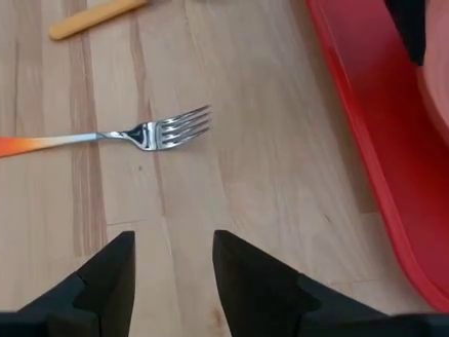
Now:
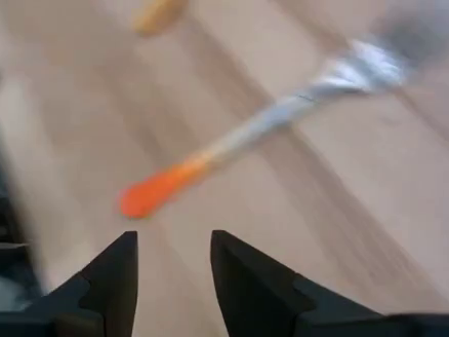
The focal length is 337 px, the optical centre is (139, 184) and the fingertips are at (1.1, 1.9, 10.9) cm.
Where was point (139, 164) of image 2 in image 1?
out of view
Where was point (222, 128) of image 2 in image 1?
[61, 128]
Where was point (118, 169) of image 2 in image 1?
out of view
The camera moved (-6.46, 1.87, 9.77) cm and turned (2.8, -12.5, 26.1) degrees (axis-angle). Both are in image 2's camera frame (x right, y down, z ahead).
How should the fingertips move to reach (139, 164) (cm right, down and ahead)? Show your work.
Same point in image 1: out of view, so can't triangulate
Depth ≈ 21.6 cm
Right of the camera = (x − centre x) × depth / focal length = (139 − 139) × 21.6 / 337 = 0.0 cm
Down from the camera = (y − centre y) × depth / focal length = (164 − 184) × 21.6 / 337 = -1.3 cm
From the fingertips = (right, down, depth) − fingertips = (0.0, -1.3, 21.6) − (1.1, 1.9, 10.9) = (-1.1, -3.2, 10.7) cm
Would closing now pinch that exact spot? no
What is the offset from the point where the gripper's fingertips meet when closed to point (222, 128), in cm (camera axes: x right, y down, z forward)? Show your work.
Same point in image 1: (61, 128)
Lens distortion: small
With the camera's turn undone = (61, 128) rotated by (-2.8, 12.5, -26.1) degrees = (121, 168)
Shift in x = 121 − 222 = -101 px
Pixels from centre = 121 − 139 = -18 px
Depth = (focal length × move right − pixels from centre × move ahead) / shift = (337 × (-6.46) − (-18) × 9.77) / (-101) = (-2177.02 − (-175.86)) / (-101) = -2001.16 / (-101) = 19.8 cm
Right of the camera = (x − centre x) × depth / focal length = (222 − 139) × 19.8 / 337 = 4.9 cm
Down from the camera = (y − centre y) × depth / focal length = (128 − 184) × 19.8 / 337 = -3.3 cm
From the fingertips = (right, down, depth) − fingertips = (4.9, -3.3, 19.8) − (1.1, 1.9, 10.9) = (3.8, -5.2, 8.9) cm
Would closing now pinch that exact spot? no
